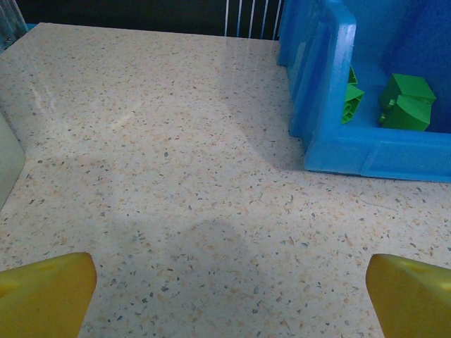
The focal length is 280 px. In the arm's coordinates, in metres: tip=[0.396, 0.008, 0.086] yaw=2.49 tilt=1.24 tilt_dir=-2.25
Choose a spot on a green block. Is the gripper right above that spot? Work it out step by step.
Green block: pixel (354, 95)
Spot straight below the gripper: (217, 328)
Offset right in the image ≈ 0.117 m
Offset up in the image ≈ 0.185 m
Image right, in the arm's axes = (cos(yaw), sin(yaw)) = (cos(2.49), sin(2.49)) = (-0.795, 0.606)
Image up, in the arm's axes = (-sin(yaw), cos(yaw)) = (-0.606, -0.795)
Move = offset right × image right + offset up × image up = 0.117 × (-0.795, 0.606) + 0.185 × (-0.606, -0.795) = (-0.205, -0.076) m
Target = tip + move = (0.396, 0.008) + (-0.205, -0.076) = (0.191, -0.068) m
Length of the move = √((-0.205)² + (-0.076)²) = 0.219 m
Lined up (within 0.02 m)? 0.219 ≥ 0.02, so no
